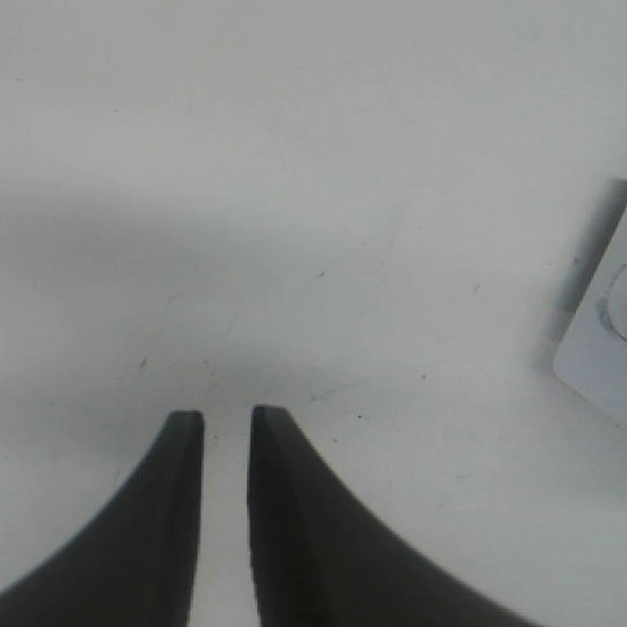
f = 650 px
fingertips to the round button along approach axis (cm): 13.9
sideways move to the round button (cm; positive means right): 16.2
